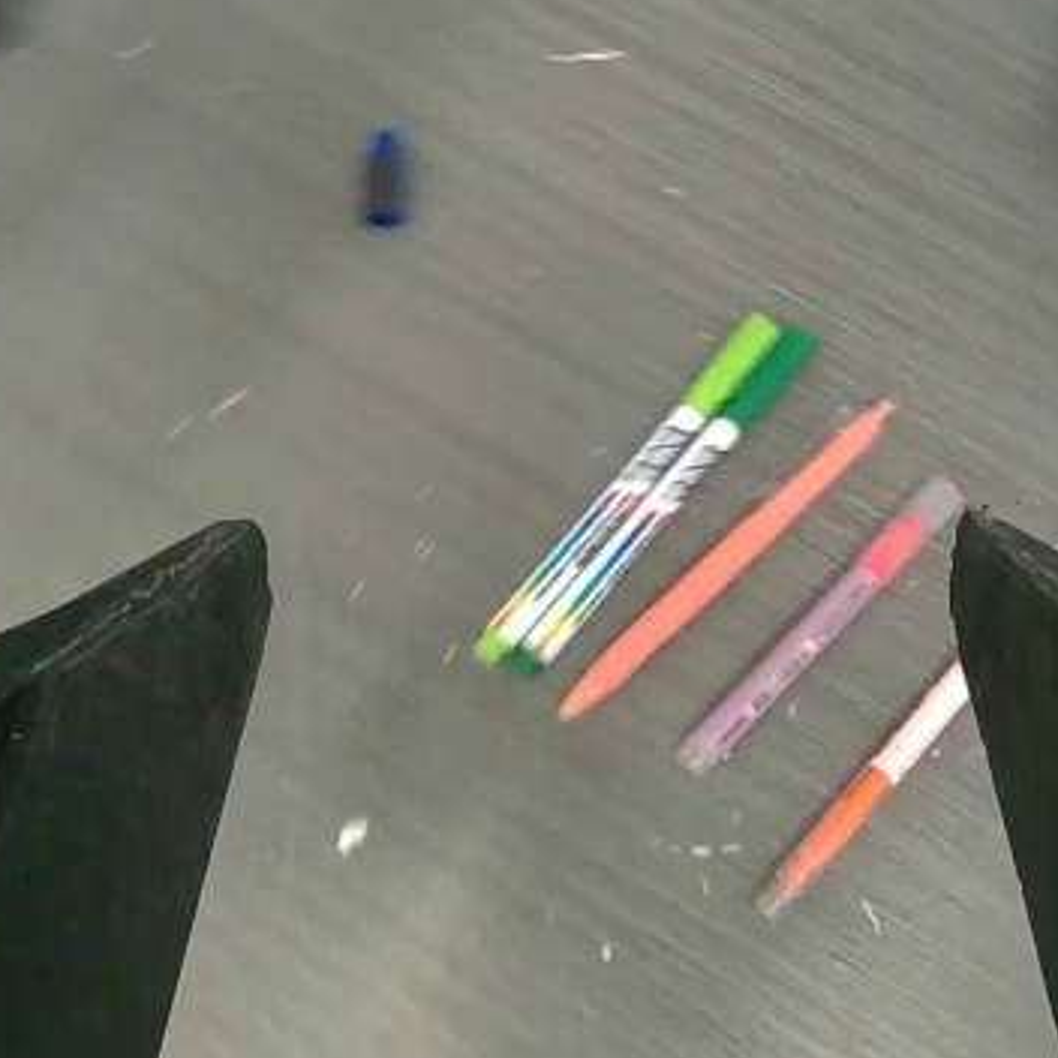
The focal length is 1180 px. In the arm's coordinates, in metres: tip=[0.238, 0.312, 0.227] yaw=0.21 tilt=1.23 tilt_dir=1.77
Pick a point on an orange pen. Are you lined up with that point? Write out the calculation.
Orange pen: pixel (686, 596)
Spot straight below the gripper: (585, 706)
Offset right in the picture ~ 0.030 m
Offset up in the picture ~ 0.032 m
Picture right, in the arm's axes = (cos(yaw), sin(yaw)) = (cos(0.21), sin(0.21)) = (0.978, 0.208)
Picture up, in the arm's axes = (-sin(yaw), cos(yaw)) = (-0.208, 0.978)
Move = offset right * picture right + offset up * picture up = 0.030 * (0.978, 0.208) + 0.032 * (-0.208, 0.978) = (0.023, 0.038) m
Target = tip + move = (0.238, 0.312) + (0.023, 0.038) = (0.261, 0.350) m
Distance to move = sqrt(0.023**2 + 0.038**2) = 0.044 m
Lined up (within 0.02 m)? 0.044 >= 0.02, so no
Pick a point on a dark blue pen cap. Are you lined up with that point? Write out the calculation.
Dark blue pen cap: pixel (386, 157)
Spot straight below the gripper: (585, 706)
Offset right in the picture ~ -0.069 m
Offset up in the picture ~ 0.179 m
Picture right, in the arm's axes = (cos(yaw), sin(yaw)) = (cos(0.21), sin(0.21)) = (0.978, 0.208)
Picture up, in the arm's axes = (-sin(yaw), cos(yaw)) = (-0.208, 0.978)
Move = offset right * picture right + offset up * picture up = -0.069 * (0.978, 0.208) + 0.179 * (-0.208, 0.978) = (-0.105, 0.161) m
Target = tip + move = (0.238, 0.312) + (-0.105, 0.161) = (0.133, 0.473) m
Distance to move = sqrt((-0.105)**2 + 0.161**2) = 0.192 m
Lined up (within 0.02 m)? 0.192 >= 0.02, so no
